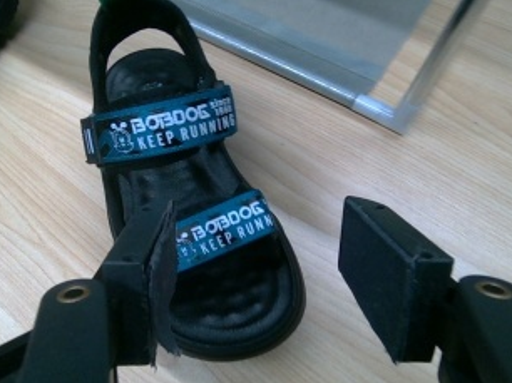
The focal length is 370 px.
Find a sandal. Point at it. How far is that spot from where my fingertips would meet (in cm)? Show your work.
Where the fingertips would meet: pixel (257, 220), depth ~ 11.2 cm
Sandal: pixel (156, 127), depth ~ 13.1 cm
Ahead = object depth - fingertip depth = 13.1 - 11.2 = 1.9 cm
Right of the fingertips ~ -3.5 cm
Down from the fingertips ~ -3.2 cm
Straight-line distance = sqrt(ahead**2 + right**2 + down**2) = sqrt(1.9**2 + (-3.5)**2 + (-3.2)**2) = 5.1 cm
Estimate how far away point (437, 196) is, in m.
0.206
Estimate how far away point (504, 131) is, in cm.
22.0
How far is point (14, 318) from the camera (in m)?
0.195
